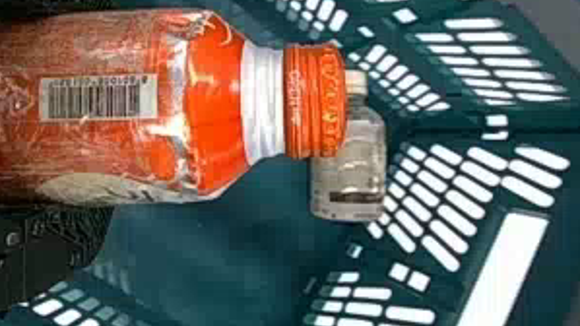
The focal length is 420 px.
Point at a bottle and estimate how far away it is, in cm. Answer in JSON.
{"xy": [99, 107], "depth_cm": 13.0}
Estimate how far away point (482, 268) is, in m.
0.27
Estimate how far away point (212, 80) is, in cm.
13.1
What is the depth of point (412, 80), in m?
0.35
